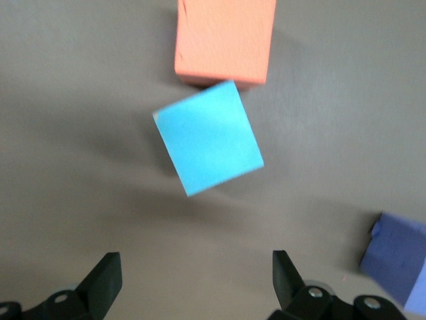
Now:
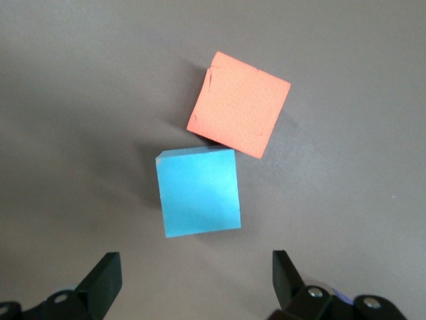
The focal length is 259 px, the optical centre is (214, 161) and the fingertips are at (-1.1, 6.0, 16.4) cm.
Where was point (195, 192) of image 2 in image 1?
[204, 138]
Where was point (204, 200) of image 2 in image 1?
[216, 145]
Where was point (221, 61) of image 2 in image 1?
out of view
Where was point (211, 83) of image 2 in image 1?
[187, 12]
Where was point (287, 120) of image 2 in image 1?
[286, 41]
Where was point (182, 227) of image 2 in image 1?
[201, 179]
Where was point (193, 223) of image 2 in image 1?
[211, 173]
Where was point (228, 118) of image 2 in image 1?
[217, 46]
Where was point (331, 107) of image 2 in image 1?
[334, 11]
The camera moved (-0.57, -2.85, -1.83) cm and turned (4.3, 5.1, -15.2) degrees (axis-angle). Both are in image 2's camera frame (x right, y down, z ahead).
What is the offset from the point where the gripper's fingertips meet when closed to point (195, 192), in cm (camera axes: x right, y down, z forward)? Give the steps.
Same point in image 1: (204, 138)
Lens distortion: small
Corrected for the turn = (204, 138) rotated by (-4.3, -5.1, 15.2) degrees = (185, 152)
Disparity in y = 152 - 192 = -40 px
Pixels from centre = 152 - 161 = -9 px
Depth = (focal length · move down - pixels from centre · move ahead) / disparity = (259 · (-2.85) - (-9) · (-1.83)) / (-40) = (-738.15 - 16.47) / (-40) = -754.62 / (-40) = 18.9 cm
Right of the camera = (x - centre x) · depth / focal length = (195 - 214) · 18.9 / 259 = -1.4 cm
Down from the camera = (y - centre y) · depth / focal length = (192 - 161) · 18.9 / 259 = 2.3 cm
From the fingertips = (right, down, depth) - fingertips = (-1.4, 2.3, 18.9) - (-1.1, 6.0, 16.4) = (-0.3, -3.7, 2.5) cm
Between the fingers? no
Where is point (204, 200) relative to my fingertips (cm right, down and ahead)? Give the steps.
Same point in image 1: (216, 145)
Lens distortion: small
Corrected for the turn = (216, 145) rotated by (-4.3, -5.1, 15.2) degrees = (195, 162)
Disparity in y = 162 - 200 = -38 px
Pixels from centre = 162 - 161 = 1 px
Depth = (focal length · move down - pixels from centre · move ahead) / disparity = (259 · (-2.85) - 1 · (-1.83)) / (-38) = (-738.15 - (-1.83)) / (-38) = -736.32 / (-38) = 19.4 cm
Right of the camera = (x - centre x) · depth / focal length = (204 - 214) · 19.4 / 259 = -0.7 cm
Down from the camera = (y - centre y) · depth / focal length = (200 - 161) · 19.4 / 259 = 2.9 cm
From the fingertips = (right, down, depth) - fingertips = (-0.7, 2.9, 19.4) - (-1.1, 6.0, 16.4) = (0.4, -3.1, 3.0) cm
Between the fingers? no
